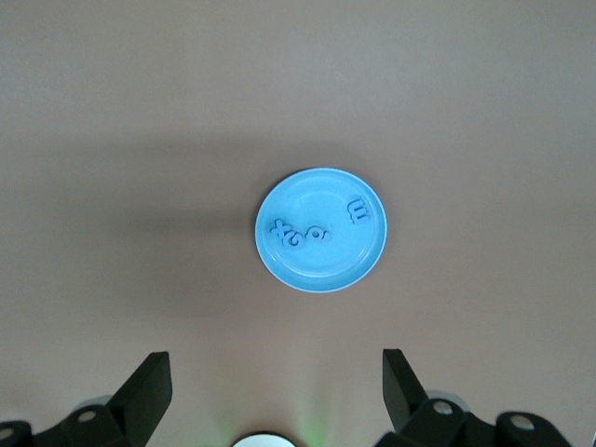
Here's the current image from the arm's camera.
How far do the fingertips need to slide left or right to match up with the blue plate at (321, 221) (centimetres)? No need to be exact. right 5 centimeters
How far above or below the gripper's pointing line does the blue plate at (321, 221) sit in the in-hand camera (centimetres)? No need to be exact. up 2 centimeters
What is the projected distance from the fingertips to the blue plate at (321, 221) along the approach direction (centimetres)? No need to be exact. 39 centimeters
